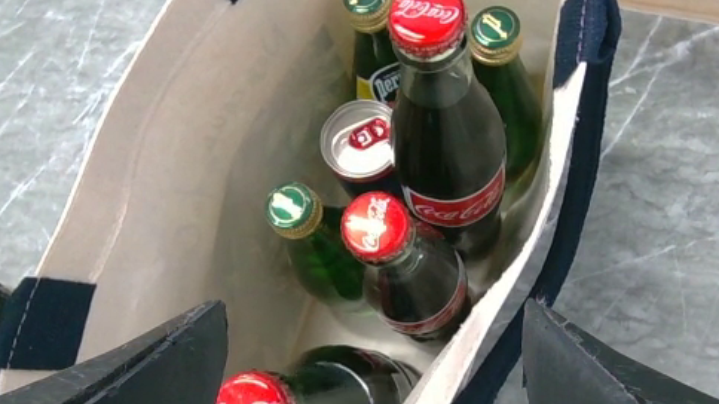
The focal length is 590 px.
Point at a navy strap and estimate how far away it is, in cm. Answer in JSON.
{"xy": [590, 20], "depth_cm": 21.5}
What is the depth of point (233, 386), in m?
0.179
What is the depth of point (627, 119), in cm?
47.2
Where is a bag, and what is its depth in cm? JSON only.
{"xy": [236, 77], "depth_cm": 31.4}
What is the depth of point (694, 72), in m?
0.472
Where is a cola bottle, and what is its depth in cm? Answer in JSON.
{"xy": [447, 131], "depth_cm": 25.4}
